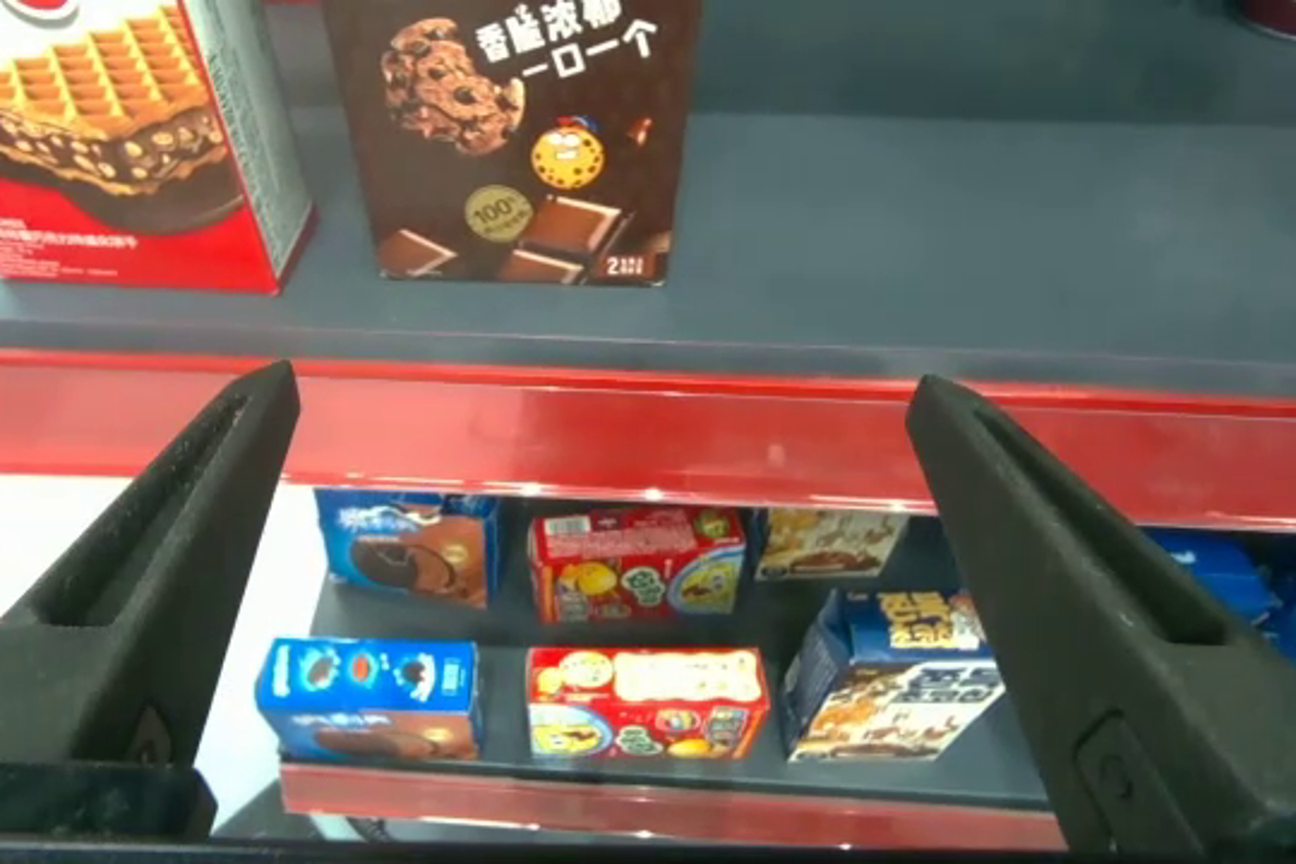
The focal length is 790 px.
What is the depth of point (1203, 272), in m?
0.241
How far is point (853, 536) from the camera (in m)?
0.552
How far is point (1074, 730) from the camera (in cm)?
8.7
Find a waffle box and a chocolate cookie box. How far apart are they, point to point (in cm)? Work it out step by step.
Waffle box: at (85, 111), depth ≈ 18.9 cm
Chocolate cookie box: at (517, 99), depth ≈ 18.7 cm
Offset across the image ≈ 10.5 cm
Depth offset = 18.9 - 18.7 = 0.2 cm
Total distance = sqrt(offset across the image^2 + depth offset^2) = sqrt(10.5^2 + 0.2^2) = 10.5 cm
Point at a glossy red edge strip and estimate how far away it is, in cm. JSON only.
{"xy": [728, 817], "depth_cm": 49.4}
